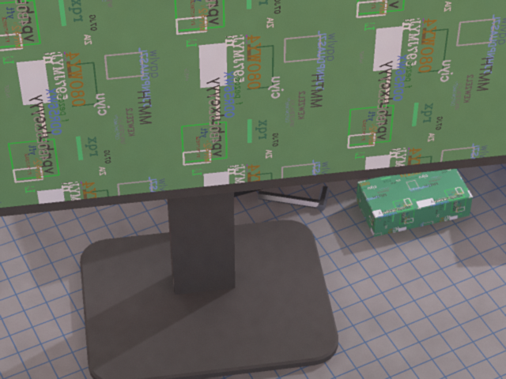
The monitor near [223, 133] and the hex key near [297, 200] differ in depth, and the closer of them is the monitor.
The box near [413, 200] sits 1.29m from the camera.
From the hex key near [297, 200] to the box near [413, 200] it is 0.11m.
